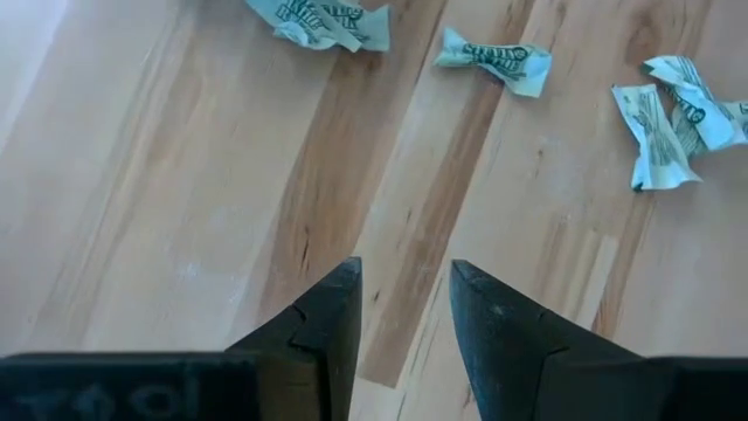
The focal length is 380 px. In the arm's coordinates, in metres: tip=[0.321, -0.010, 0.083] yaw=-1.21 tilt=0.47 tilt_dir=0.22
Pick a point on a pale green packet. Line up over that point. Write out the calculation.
Pale green packet: at (518, 63)
Going straight down, the gripper lands at: (385, 270)
Error right in the image ≈ 0.069 m
Error up in the image ≈ 0.106 m
Image right, in the arm's axes = (cos(yaw), sin(yaw)) = (cos(-1.21), sin(-1.21)) = (0.353, -0.936)
Image up, in the arm's axes = (-sin(yaw), cos(yaw)) = (0.936, 0.353)
Move = error right × image right + error up × image up = 0.069 × (0.353, -0.936) + 0.106 × (0.936, 0.353) = (0.124, -0.027) m
New position = tip + move = (0.321, -0.010) + (0.124, -0.027) = (0.445, -0.037) m
Distance to move = √(0.124² + (-0.027)²) = 0.127 m
Lined up already (within 0.02 m)? 0.127 ≥ 0.02, so no
